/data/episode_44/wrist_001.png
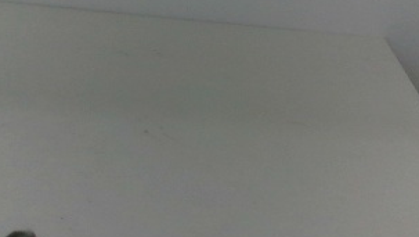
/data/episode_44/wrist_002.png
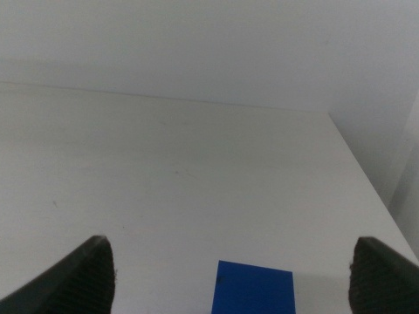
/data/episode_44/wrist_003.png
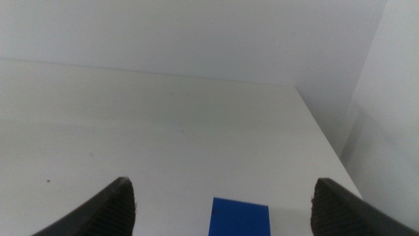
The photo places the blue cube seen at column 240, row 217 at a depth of 10.0 inches.
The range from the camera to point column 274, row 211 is 13.0 inches.
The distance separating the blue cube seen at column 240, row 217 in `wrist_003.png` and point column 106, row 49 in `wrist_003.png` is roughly 19.6 inches.
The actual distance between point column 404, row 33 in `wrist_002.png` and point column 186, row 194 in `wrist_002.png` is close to 17.0 inches.
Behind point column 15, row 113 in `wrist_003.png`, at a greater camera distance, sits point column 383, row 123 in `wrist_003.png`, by 4.7 inches.
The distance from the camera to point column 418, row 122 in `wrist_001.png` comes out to 20.1 inches.
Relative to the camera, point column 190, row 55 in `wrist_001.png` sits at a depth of 22.5 inches.
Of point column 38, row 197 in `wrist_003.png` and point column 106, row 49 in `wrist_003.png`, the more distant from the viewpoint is point column 106, row 49 in `wrist_003.png`.
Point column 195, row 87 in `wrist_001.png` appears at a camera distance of 20.4 inches.
